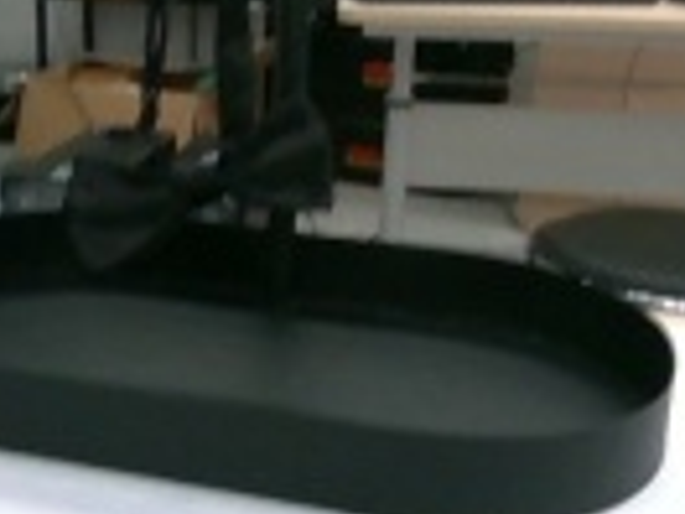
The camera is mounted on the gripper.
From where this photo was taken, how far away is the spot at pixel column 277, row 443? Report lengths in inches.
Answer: 12.6 in
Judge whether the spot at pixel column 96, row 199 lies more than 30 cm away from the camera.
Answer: yes
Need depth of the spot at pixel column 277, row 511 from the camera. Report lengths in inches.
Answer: 12.7 in
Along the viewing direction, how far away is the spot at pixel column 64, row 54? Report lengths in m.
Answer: 3.465 m
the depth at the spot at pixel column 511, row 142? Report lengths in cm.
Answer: 198.2 cm
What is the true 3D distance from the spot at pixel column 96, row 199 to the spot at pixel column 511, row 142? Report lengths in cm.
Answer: 161.3 cm
